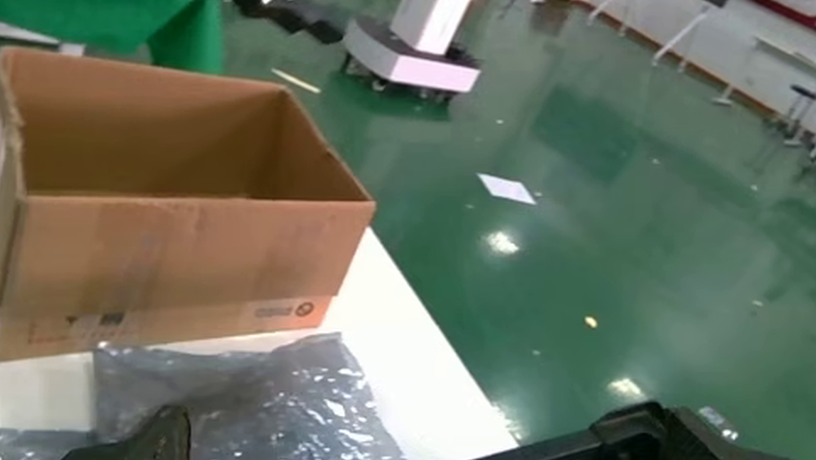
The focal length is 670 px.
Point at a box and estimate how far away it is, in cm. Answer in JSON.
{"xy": [159, 203], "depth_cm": 51.9}
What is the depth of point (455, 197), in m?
2.798
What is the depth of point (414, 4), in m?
3.452
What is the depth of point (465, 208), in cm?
274.0
